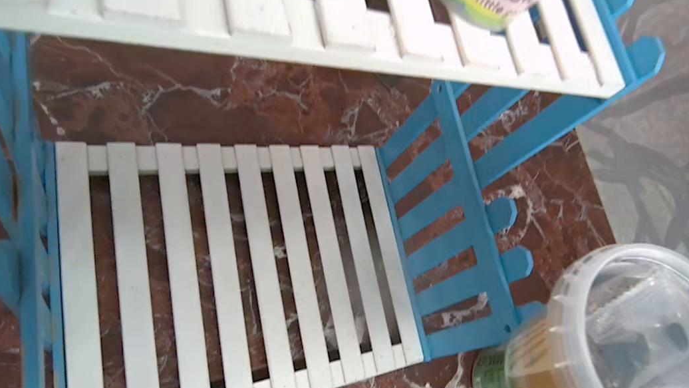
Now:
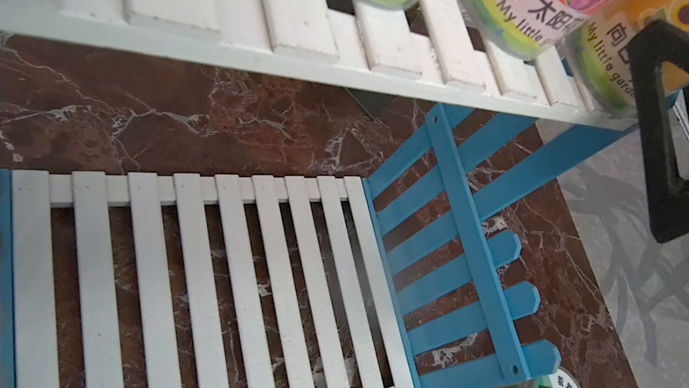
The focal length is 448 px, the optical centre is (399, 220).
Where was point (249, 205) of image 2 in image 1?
[266, 173]
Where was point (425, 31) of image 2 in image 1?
[386, 8]
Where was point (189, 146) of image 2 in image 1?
[211, 118]
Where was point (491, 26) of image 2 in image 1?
[454, 0]
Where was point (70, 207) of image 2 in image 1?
[105, 174]
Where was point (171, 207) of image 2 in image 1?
[195, 175]
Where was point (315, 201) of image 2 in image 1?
[329, 169]
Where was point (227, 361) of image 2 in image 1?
[245, 315]
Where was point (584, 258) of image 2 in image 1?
[606, 227]
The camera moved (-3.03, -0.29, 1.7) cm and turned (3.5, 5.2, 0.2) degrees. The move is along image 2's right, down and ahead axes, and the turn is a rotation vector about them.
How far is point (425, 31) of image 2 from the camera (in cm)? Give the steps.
Same point in image 1: (386, 8)
Lens distortion: small, but non-square pixels can throw off triangulation
Estimated depth ~ 16.4 cm
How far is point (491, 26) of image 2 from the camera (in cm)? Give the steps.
Same point in image 1: (454, 0)
Lens distortion: small, but non-square pixels can throw off triangulation
Estimated depth ~ 17.3 cm
